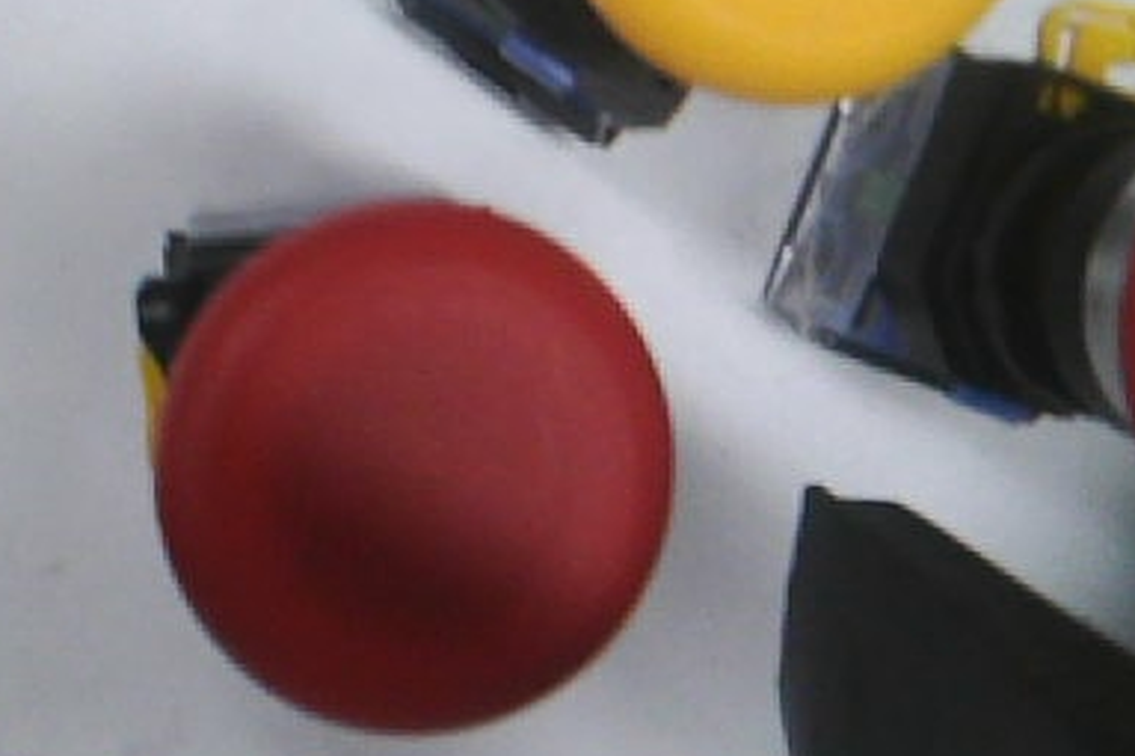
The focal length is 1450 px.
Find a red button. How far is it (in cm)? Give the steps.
Location: (419, 428)
Edges: (414, 203), (414, 730)
Size in the image = 730 - 203 = 527 px
True size ~ 3.9 cm
Distance = focal length * true size / size in the image = 1450 * 3.9 / 527 = 10.7 cm
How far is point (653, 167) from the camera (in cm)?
18.4
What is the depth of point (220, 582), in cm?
10.4
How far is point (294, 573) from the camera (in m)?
0.104
